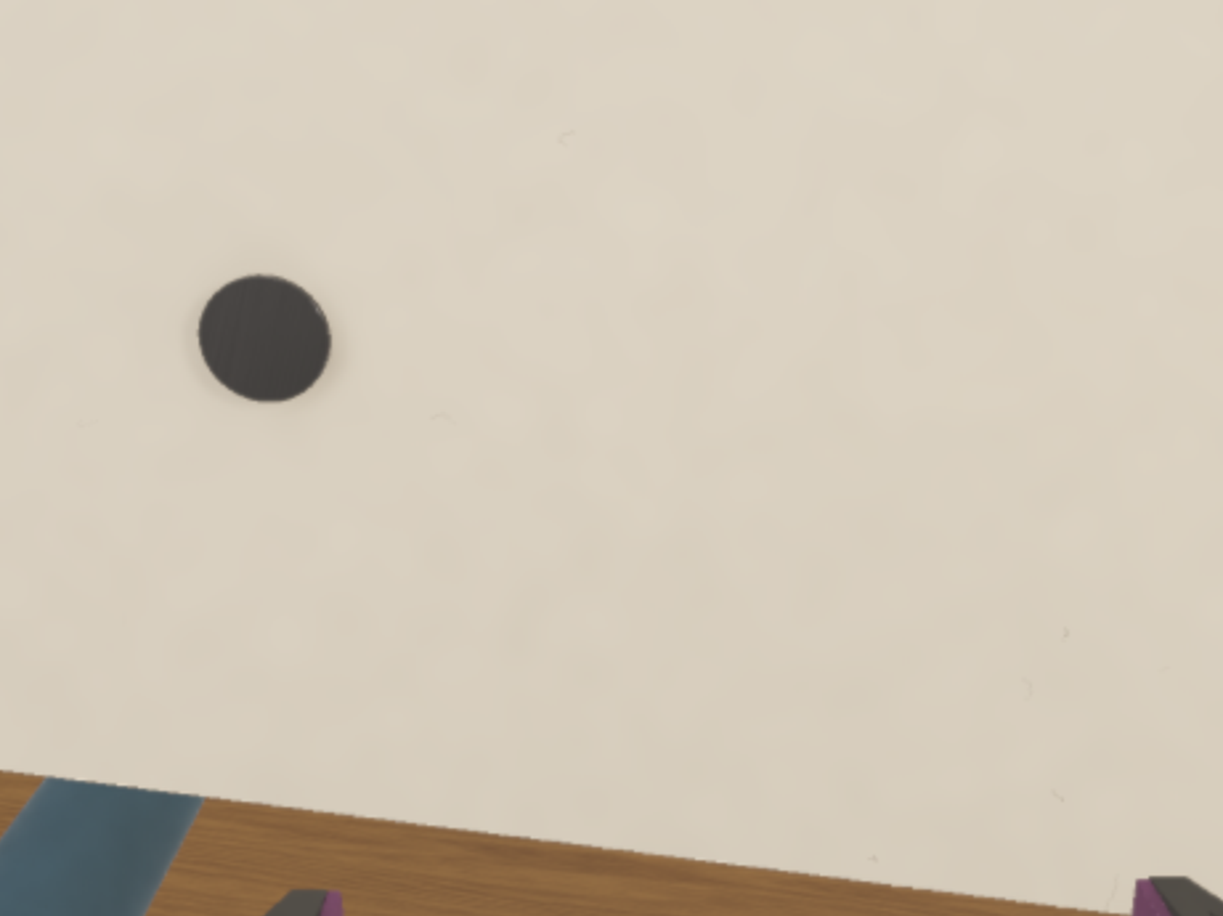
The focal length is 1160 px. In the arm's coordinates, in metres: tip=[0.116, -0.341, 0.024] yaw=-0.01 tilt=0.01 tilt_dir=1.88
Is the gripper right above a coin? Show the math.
Coin: pixel (263, 338)
Where the gripper would land: (690, 560)
Offset right in the picture ≈ -0.072 m
Offset up in the picture ≈ 0.045 m
Picture right, in the arm's axes = (cos(yaw), sin(yaw)) = (cos(-0.01), sin(-0.01)) = (1.000, -0.010)
Picture up, in the arm's axes = (-sin(yaw), cos(yaw)) = (0.010, 1.000)
Move = offset right × picture right + offset up × picture up = -0.072 × (1.000, -0.010) + 0.045 × (0.010, 1.000) = (-0.072, 0.046) m
Target = tip + move = (0.116, -0.341) + (-0.072, 0.046) = (0.044, -0.295) m
Length of the move = √((-0.072)² + 0.046²) = 0.085 m
Lined up (within 0.02 m)? 0.085 ≥ 0.02, so no
